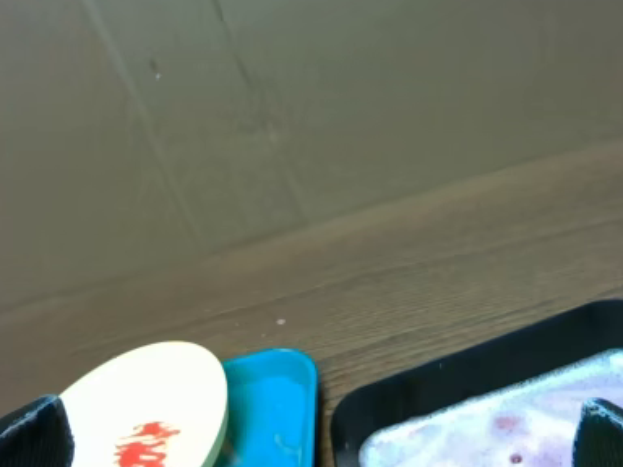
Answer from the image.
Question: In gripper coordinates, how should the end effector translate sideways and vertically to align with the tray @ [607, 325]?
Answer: Right: 162 mm and down: 99 mm.

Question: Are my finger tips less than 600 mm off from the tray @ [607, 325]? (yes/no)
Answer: Yes.

